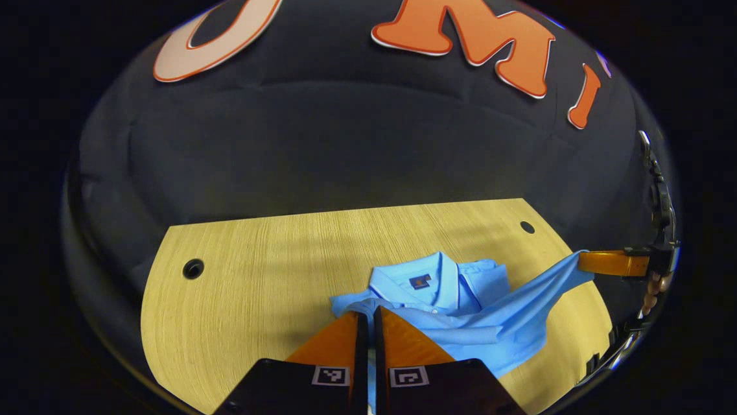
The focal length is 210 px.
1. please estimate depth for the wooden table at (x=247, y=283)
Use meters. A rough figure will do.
I'd estimate 0.30 m.
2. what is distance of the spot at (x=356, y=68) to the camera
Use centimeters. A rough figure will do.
Its depth is about 24 cm.
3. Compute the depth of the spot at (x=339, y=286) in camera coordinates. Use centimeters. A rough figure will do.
I'd say 33 cm.
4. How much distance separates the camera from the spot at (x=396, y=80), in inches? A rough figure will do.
Estimated at 10 in.
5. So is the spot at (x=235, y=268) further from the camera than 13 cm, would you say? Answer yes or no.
Yes
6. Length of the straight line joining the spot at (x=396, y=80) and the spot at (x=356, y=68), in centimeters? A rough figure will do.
My estimate is 6 cm.
